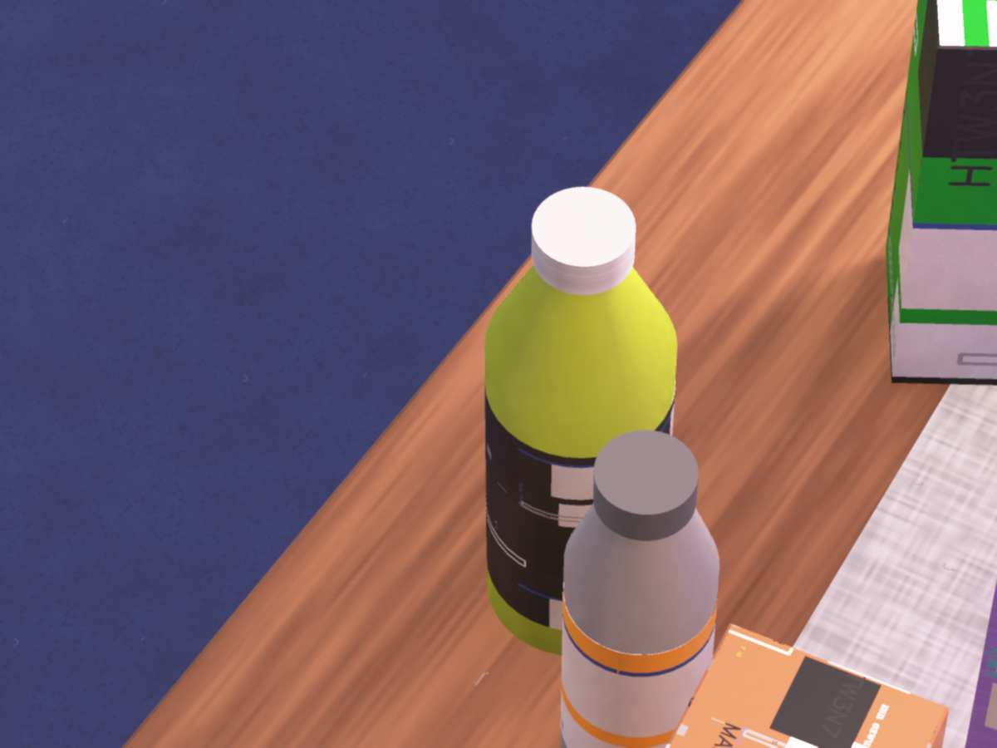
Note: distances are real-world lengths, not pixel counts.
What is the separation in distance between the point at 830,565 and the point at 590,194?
200 mm

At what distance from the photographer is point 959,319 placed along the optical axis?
1.191 meters

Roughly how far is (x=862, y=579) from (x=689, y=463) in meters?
0.171

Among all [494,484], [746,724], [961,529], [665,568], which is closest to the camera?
[746,724]

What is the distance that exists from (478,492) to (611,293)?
17.5 cm

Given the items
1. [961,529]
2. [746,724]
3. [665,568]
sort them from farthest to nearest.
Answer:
[961,529] → [665,568] → [746,724]

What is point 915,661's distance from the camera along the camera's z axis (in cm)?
115.1

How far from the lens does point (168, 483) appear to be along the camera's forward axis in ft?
6.696

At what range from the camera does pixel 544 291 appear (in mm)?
1040

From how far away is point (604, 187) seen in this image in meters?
1.278

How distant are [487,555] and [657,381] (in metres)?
0.121

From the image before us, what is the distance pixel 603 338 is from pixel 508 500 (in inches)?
3.27

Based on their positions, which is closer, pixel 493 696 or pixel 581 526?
pixel 581 526

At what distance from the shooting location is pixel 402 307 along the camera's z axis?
2119 millimetres

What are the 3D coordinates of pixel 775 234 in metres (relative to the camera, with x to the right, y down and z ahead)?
(0.099, -0.049, 1.264)

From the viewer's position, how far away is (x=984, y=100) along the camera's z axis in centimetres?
110.5

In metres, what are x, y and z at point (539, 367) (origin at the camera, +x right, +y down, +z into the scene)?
(0.012, -0.002, 1.050)

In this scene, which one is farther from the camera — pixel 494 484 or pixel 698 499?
pixel 698 499

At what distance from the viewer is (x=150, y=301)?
2123 mm

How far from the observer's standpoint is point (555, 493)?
3.559ft

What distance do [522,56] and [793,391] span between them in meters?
1.048

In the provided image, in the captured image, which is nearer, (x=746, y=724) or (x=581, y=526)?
(x=746, y=724)

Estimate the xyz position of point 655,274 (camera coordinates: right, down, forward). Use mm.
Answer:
(55, -35, 1253)
